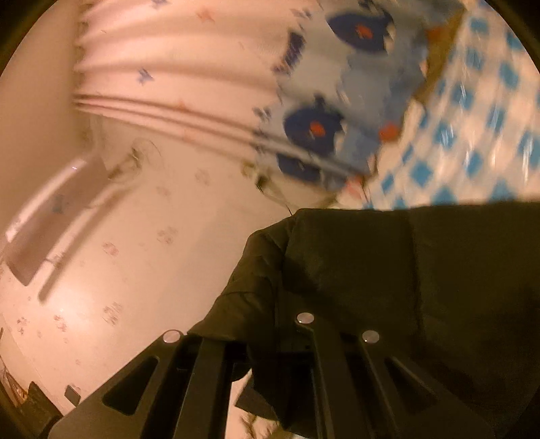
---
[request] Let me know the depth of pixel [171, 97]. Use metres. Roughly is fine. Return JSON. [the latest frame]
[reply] {"value_m": 0.76}
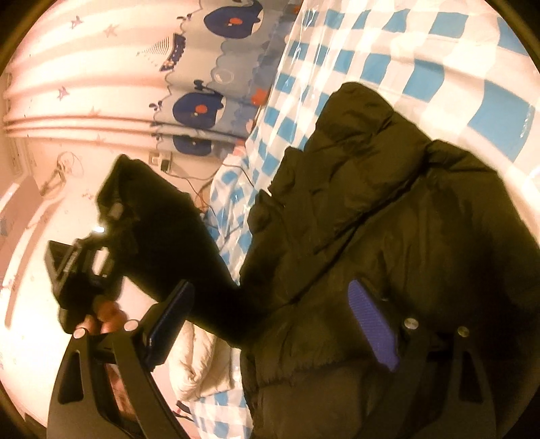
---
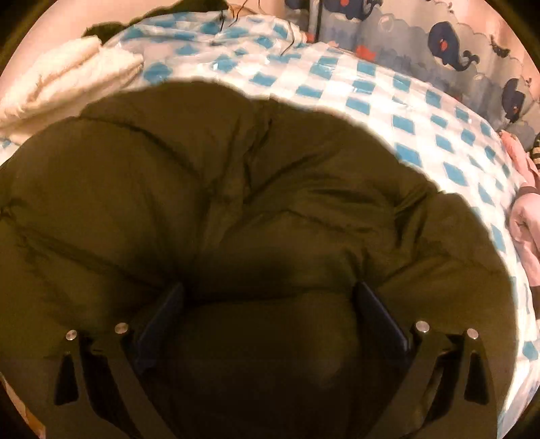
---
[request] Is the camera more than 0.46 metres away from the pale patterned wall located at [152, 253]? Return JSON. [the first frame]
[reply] {"value": true}
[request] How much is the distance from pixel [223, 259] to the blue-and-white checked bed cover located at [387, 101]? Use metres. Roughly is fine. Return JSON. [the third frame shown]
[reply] {"value_m": 0.52}
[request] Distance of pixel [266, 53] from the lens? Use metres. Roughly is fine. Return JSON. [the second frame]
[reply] {"value_m": 0.63}
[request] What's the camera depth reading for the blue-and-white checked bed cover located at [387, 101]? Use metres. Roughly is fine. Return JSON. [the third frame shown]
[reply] {"value_m": 0.38}
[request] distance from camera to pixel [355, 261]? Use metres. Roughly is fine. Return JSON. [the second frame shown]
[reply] {"value_m": 0.17}
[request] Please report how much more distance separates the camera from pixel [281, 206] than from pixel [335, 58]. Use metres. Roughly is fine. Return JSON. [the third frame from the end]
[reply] {"value_m": 0.75}
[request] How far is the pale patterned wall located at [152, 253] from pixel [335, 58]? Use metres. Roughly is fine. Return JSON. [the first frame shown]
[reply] {"value_m": 1.19}
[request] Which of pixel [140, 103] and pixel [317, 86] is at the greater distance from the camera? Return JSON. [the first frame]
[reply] {"value": "pixel [140, 103]"}
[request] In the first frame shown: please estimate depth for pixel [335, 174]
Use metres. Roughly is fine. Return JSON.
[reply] {"value_m": 0.84}
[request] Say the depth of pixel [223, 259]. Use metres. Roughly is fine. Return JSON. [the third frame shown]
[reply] {"value_m": 0.12}
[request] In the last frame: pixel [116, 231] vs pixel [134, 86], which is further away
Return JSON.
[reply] {"value": "pixel [134, 86]"}
